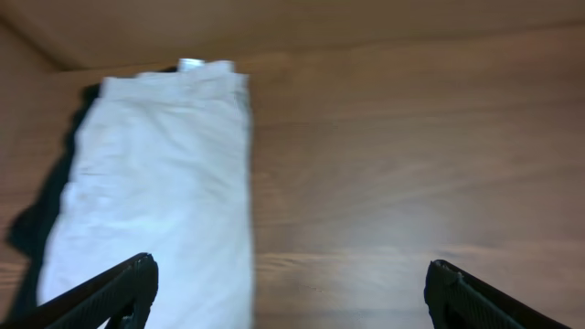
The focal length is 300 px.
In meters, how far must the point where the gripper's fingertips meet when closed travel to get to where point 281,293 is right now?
0.315

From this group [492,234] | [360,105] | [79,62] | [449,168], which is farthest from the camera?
[79,62]

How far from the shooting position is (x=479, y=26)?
52.4 centimetres

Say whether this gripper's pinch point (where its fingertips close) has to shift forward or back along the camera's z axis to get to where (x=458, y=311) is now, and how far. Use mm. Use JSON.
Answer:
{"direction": "back", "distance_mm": 17}

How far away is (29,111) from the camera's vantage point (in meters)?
0.565

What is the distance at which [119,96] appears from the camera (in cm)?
48.5

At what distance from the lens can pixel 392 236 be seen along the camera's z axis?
39.8 centimetres

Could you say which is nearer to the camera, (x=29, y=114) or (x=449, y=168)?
(x=449, y=168)

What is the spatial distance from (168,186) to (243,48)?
30.5 centimetres

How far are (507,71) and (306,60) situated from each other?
0.342 m

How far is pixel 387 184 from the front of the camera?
431 millimetres

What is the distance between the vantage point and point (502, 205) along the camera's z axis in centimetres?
40.1

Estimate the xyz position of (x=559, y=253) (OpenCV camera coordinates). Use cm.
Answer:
(33.3, 11.0, 36.8)

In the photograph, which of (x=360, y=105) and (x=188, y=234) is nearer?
(x=188, y=234)

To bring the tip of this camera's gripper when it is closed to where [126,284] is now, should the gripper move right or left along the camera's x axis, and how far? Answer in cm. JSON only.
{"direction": "left", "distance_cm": 4.3}

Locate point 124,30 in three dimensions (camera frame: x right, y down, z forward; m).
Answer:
(-0.296, -0.236, 0.515)

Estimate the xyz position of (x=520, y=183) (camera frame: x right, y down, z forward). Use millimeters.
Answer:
(317, 25, 411)

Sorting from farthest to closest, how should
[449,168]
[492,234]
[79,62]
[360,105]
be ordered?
[79,62] → [360,105] → [449,168] → [492,234]

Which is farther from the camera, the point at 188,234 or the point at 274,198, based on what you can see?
the point at 274,198

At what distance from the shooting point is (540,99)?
18.29 inches

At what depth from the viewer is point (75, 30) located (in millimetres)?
514

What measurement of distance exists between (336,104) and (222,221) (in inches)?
10.44

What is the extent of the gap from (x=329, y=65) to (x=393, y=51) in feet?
0.391

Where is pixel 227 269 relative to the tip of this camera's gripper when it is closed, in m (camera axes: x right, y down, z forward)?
(-0.083, 0.097, 0.277)

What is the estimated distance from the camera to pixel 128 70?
0.588m

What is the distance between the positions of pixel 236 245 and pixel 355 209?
17.0 centimetres

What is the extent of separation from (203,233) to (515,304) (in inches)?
14.48
